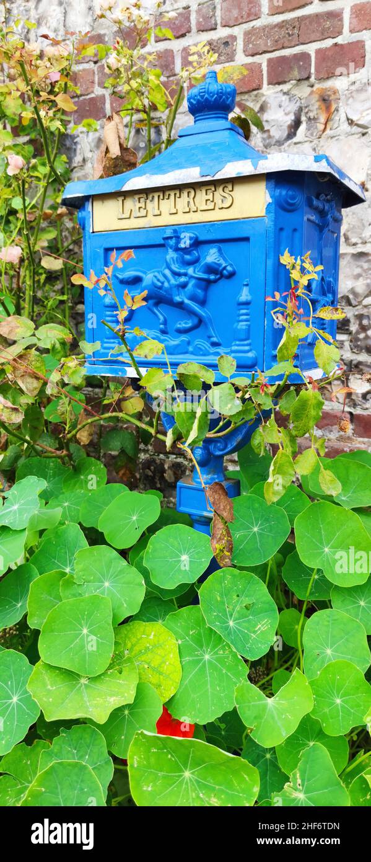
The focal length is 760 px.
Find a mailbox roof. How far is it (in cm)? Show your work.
Pixel: (210, 154)
Opposite edges: (65, 188), (324, 154)
Size in the image = sqrt((324 - 65)^2 + (188 - 154)^2) = 261 px
Real size ≈ 35.2 cm
Depth = focal length * real size / size in the image = 760 * 35.2 / 261 = 102.5 cm
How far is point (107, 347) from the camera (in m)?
1.131
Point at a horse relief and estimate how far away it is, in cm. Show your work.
Pixel: (181, 283)
Opposite edges: (127, 319), (220, 247)
Size in the image = sqrt((220 - 127)^2 + (319 - 247)^2) = 118 px
Real size ≈ 15.9 cm
Depth = focal length * real size / size in the image = 760 * 15.9 / 118 = 102.4 cm
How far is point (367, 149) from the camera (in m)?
1.256
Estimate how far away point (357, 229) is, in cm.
129.5
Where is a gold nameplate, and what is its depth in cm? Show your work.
Pixel: (181, 204)
Opposite edges: (93, 214), (263, 194)
Size in the image = sqrt((263 - 93)^2 + (214 - 194)^2) = 171 px
Real size ≈ 23.0 cm
Depth = focal length * real size / size in the image = 760 * 23.0 / 171 = 102.2 cm
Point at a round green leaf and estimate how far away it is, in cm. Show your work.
Pixel: (189, 775)
Opposite edges: (128, 763), (257, 787)
Size in the image = sqrt((257 - 128)^2 + (787 - 763)^2) = 131 px
Real size ≈ 13.9 cm
Depth = focal length * real size / size in the image = 760 * 13.9 / 131 = 80.6 cm
